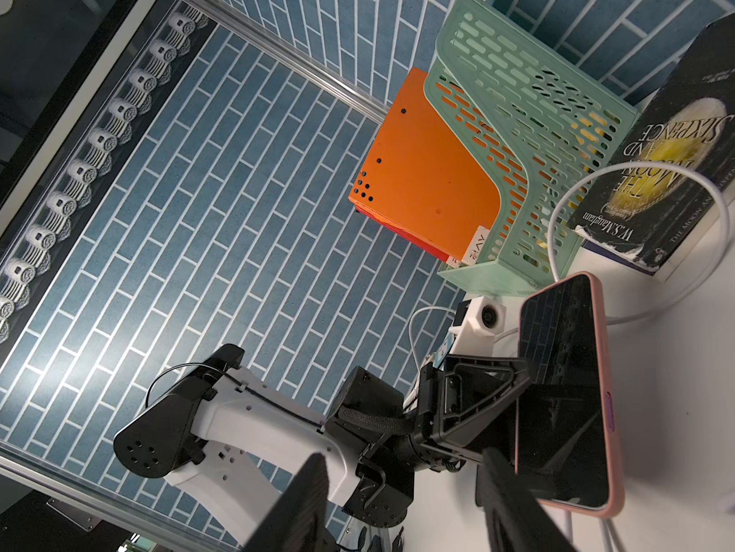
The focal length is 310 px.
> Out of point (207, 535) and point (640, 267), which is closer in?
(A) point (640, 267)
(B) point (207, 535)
A
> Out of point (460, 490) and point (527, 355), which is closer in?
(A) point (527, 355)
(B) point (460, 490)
A
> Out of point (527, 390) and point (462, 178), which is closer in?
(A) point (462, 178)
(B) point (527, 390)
B
